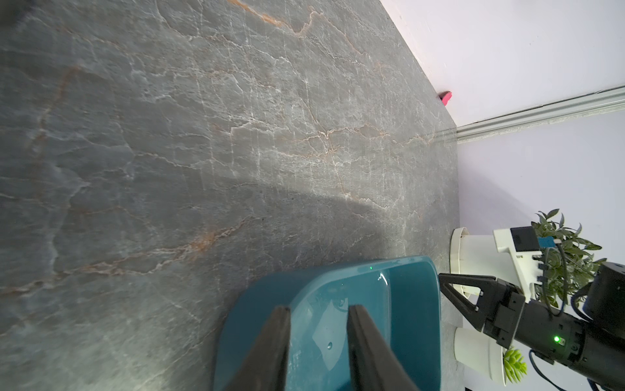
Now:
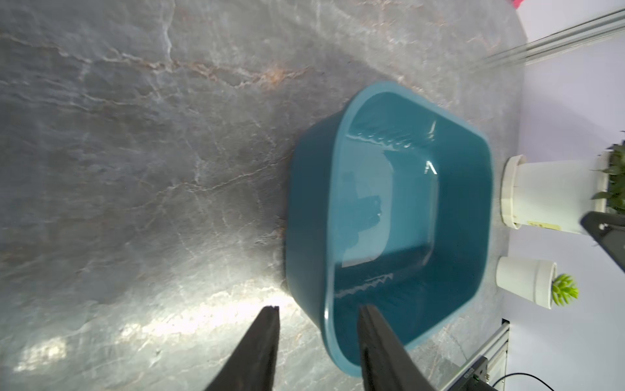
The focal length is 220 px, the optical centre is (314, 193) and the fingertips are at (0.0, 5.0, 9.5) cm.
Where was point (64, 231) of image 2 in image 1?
out of view
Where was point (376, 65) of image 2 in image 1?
[321, 192]
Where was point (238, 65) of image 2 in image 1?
[155, 246]
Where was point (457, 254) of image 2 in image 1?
[413, 360]
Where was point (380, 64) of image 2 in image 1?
[326, 189]
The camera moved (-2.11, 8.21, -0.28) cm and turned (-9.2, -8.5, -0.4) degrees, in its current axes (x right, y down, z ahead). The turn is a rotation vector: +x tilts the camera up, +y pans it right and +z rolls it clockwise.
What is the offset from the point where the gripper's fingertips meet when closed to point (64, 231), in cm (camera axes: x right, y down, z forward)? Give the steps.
Match in image 1: out of view, so can't triangulate
Estimated depth ≈ 9.9 cm
Right of the camera = (x − centre x) × depth / focal length = (64 − 314) × 9.9 / 220 = -11.2 cm
Down from the camera = (y − centre y) × depth / focal length = (231 − 193) × 9.9 / 220 = 1.7 cm
Offset = (right, down, depth) − fingertips = (-11.2, 1.7, 9.9) − (0.0, 5.0, 9.5) = (-11.2, -3.3, 0.4) cm
Is that point where the fingertips would close? no
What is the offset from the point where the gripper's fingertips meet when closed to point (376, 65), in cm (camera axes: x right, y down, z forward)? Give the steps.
Match in image 1: (321, 192)
Lens distortion: small, but non-square pixels can throw off triangulation
Estimated depth ≈ 21.7 cm
Right of the camera ≈ 6.1 cm
Down from the camera ≈ -11.8 cm
Offset = (right, down, depth) − fingertips = (6.1, -11.8, 21.7) − (0.0, 5.0, 9.5) = (6.1, -16.8, 12.2) cm
Is that point where the fingertips would close? no
